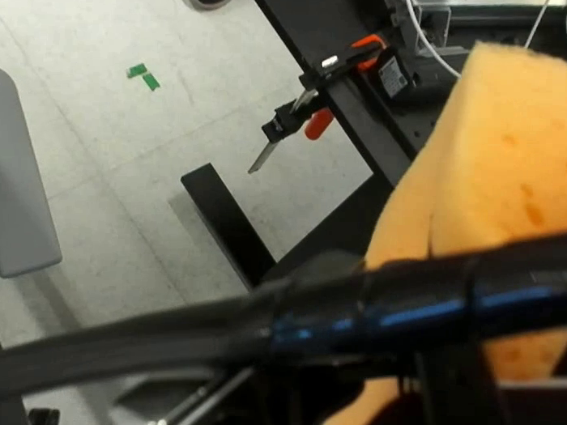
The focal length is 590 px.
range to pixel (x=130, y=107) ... 1.35 meters
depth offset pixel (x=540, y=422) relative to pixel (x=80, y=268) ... -1.13 meters
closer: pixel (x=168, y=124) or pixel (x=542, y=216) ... pixel (x=542, y=216)
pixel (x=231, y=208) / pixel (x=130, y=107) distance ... 0.32 meters
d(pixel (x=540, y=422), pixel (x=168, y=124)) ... 1.33 meters
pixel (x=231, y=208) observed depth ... 1.32 meters
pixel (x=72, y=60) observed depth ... 1.35 meters
